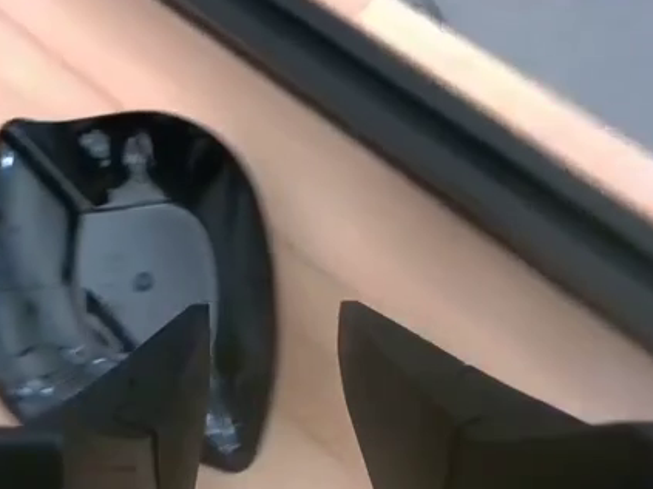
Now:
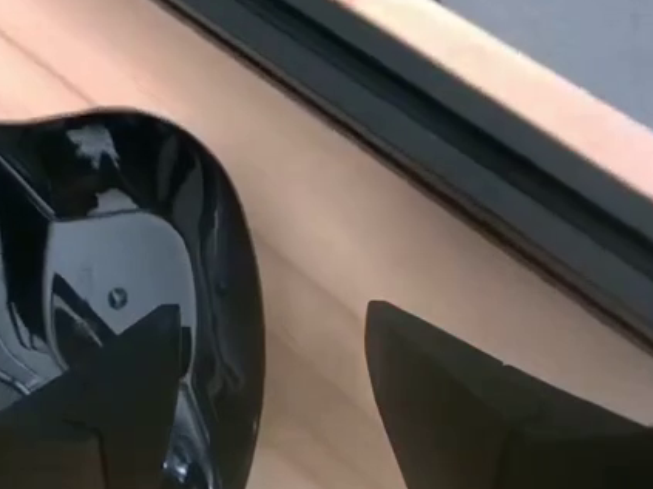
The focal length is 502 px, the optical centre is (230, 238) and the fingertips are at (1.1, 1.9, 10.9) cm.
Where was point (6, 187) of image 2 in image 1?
[47, 180]
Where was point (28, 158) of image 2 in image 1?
[66, 153]
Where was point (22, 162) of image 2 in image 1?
[60, 157]
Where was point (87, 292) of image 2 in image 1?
[114, 276]
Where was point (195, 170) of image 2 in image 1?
[222, 170]
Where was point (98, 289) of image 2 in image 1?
[124, 273]
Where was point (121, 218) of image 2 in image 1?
[148, 210]
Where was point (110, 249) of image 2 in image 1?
[137, 238]
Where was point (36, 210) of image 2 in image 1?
[72, 201]
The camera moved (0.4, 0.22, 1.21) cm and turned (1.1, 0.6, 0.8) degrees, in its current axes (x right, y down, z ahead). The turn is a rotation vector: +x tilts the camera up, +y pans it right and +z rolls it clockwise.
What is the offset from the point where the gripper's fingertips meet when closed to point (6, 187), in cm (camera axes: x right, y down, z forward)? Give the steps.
Match in image 1: (47, 180)
Lens distortion: small
With the camera's turn undone = (47, 180) rotated by (-1.1, -0.6, -0.8) degrees = (41, 192)
Parallax in x = 41 - 6 = 35 px
Pixels from centre = 41 - 230 = -189 px
Depth = (focal length * move right - pixels from centre * move ahead) / parallax = (502 * 0.4 - (-189) * 1.21) / 35 = (200.8 - (-228.69)) / 35 = 429.49 / 35 = 12.3 cm
Right of the camera = (x - centre x) * depth / focal length = (6 - 230) * 12.3 / 502 = -5.5 cm
Down from the camera = (y - centre y) * depth / focal length = (187 - 238) * 12.3 / 502 = -1.2 cm
From the fingertips = (right, down, depth) - fingertips = (-5.5, -1.2, 12.3) - (1.1, 1.9, 10.9) = (-6.6, -3.1, 1.4) cm
Would closing now pinch that exact spot? no
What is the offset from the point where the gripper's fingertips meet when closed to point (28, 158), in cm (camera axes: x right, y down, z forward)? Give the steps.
Match in image 1: (66, 153)
Lens distortion: small
With the camera's turn undone = (66, 153) rotated by (-1.1, -0.6, -0.8) degrees = (60, 165)
Parallax in x = 60 - 28 = 32 px
Pixels from centre = 60 - 230 = -170 px
Depth = (focal length * move right - pixels from centre * move ahead) / parallax = (502 * 0.4 - (-170) * 1.21) / 32 = (200.8 - (-205.7)) / 32 = 406.5 / 32 = 12.7 cm
Right of the camera = (x - centre x) * depth / focal length = (28 - 230) * 12.7 / 502 = -5.1 cm
Down from the camera = (y - centre y) * depth / focal length = (158 - 238) * 12.7 / 502 = -2.0 cm
From the fingertips = (right, down, depth) - fingertips = (-5.1, -2.0, 12.7) - (1.1, 1.9, 10.9) = (-6.2, -3.9, 1.8) cm
Would closing now pinch that exact spot? no
